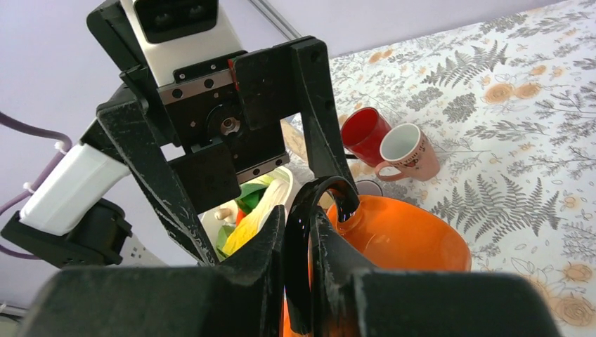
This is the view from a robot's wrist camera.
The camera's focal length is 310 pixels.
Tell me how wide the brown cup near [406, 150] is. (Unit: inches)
Around 3.2 inches, I'd say.
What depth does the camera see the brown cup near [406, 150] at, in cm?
About 47.8 centimeters.
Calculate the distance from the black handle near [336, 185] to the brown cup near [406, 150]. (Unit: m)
Looks like 0.362 meters.
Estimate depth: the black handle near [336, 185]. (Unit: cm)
Estimated at 15.0 centimeters.
